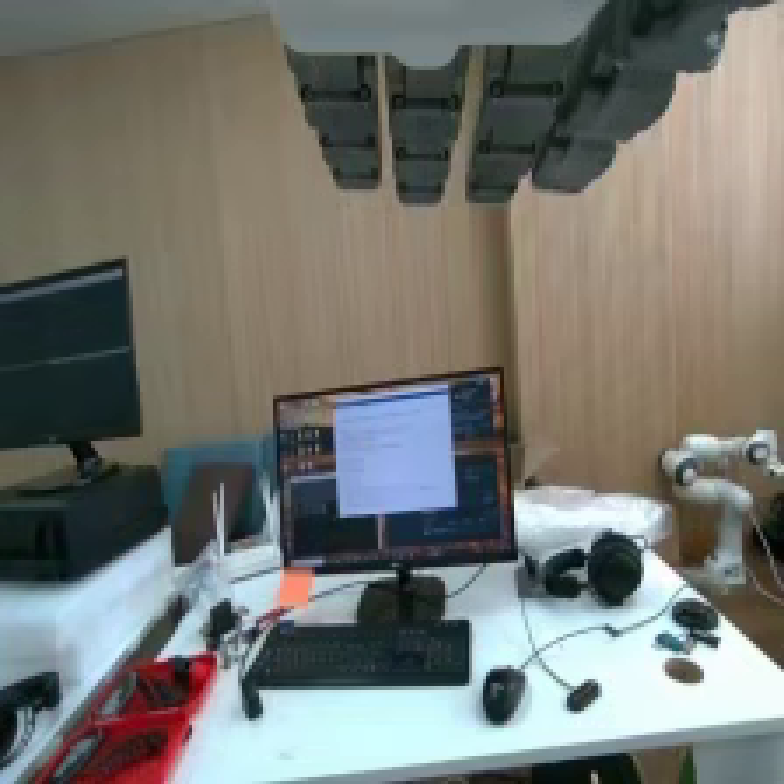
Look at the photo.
- I'd like the real length of the monitor at pixel (397, 474), please.
- approx. 53.0 cm
